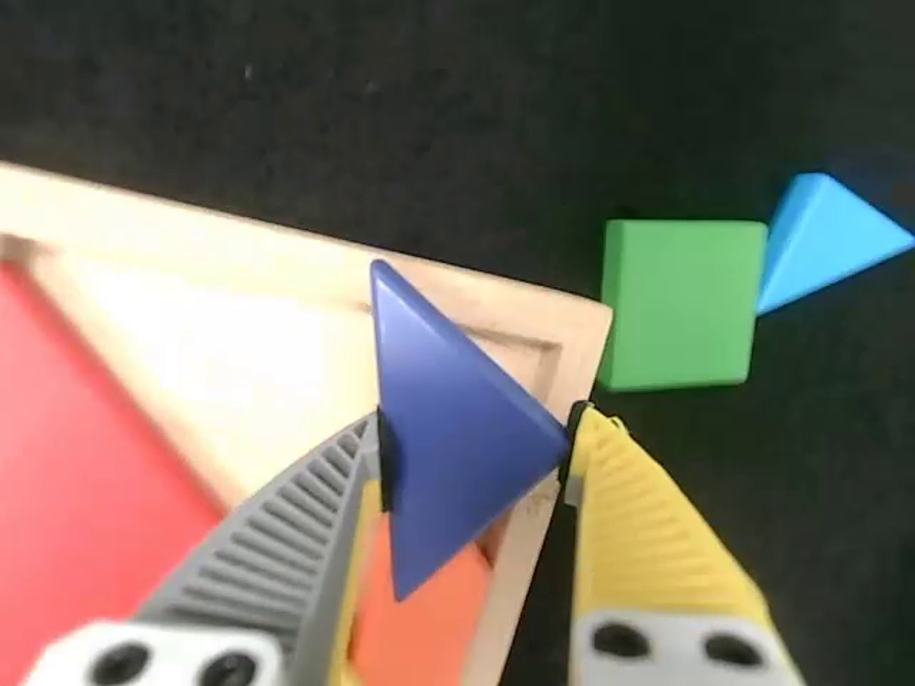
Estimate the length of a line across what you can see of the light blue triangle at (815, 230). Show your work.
Actual size ≈ 2.6 cm
Opposite edges: (793, 180), (838, 281)
Size in pixels = √((838 - 793)² + (281 - 180)²) = 111 px
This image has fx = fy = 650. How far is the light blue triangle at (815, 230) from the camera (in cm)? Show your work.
Depth = focal length × actual size / size in pixels = 650 × 2.6 / 111 = 15.2 cm
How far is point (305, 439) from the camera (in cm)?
13.0
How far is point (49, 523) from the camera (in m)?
0.115
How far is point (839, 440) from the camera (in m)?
0.174
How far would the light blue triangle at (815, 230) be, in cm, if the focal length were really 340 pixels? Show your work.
Depth = focal length × actual size / size in pixels = 340 × 2.6 / 111 = 8.0 cm
